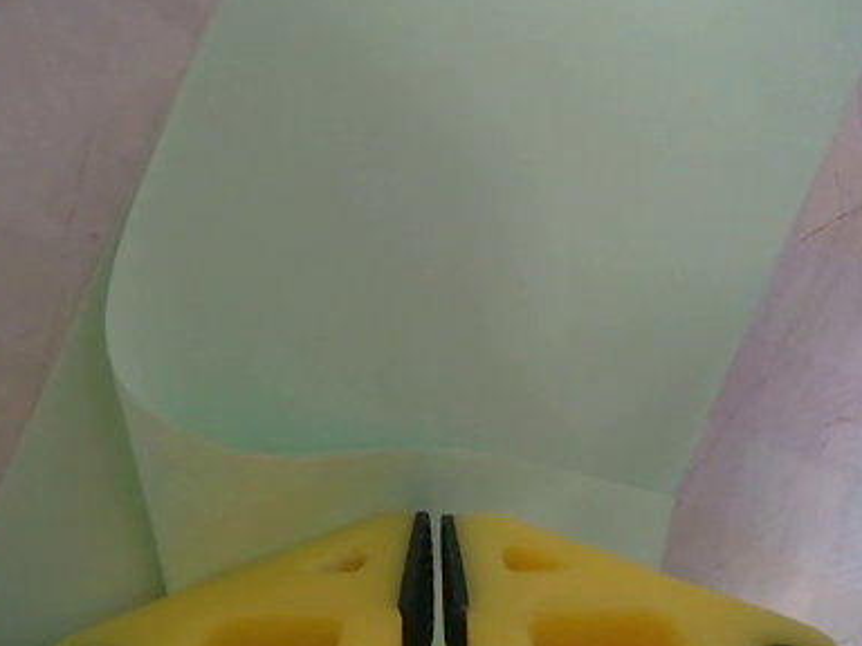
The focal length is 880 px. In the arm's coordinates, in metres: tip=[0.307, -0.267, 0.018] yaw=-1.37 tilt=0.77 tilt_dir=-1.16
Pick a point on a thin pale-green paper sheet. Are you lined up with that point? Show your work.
Thin pale-green paper sheet: at (539, 37)
Where the gripper would land if lowered straight down: (417, 547)
Offset right in the picture ≈ 0.015 m
Offset up in the picture ≈ 0.053 m
Picture right, in the arm's axes = (cos(yaw), sin(yaw)) = (cos(-1.37), sin(-1.37)) = (0.199, -0.980)
Picture up, in the arm's axes = (-sin(yaw), cos(yaw)) = (0.980, 0.199)
Move = offset right × picture right + offset up × picture up = 0.015 × (0.199, -0.980) + 0.053 × (0.980, 0.199) = (0.055, -0.004) m
Target = tip + move = (0.307, -0.267) + (0.055, -0.004) = (0.362, -0.271) m
Length of the move = √(0.055² + (-0.004)²) = 0.055 m
Lined up (within 0.02 m)? 0.055 ≥ 0.02, so no
